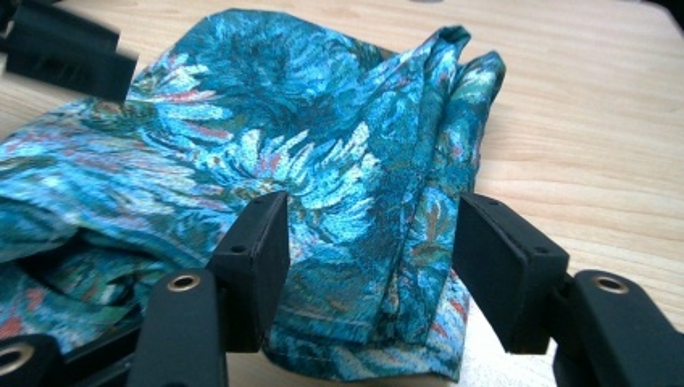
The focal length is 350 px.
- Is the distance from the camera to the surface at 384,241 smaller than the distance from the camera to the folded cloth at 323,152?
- Yes
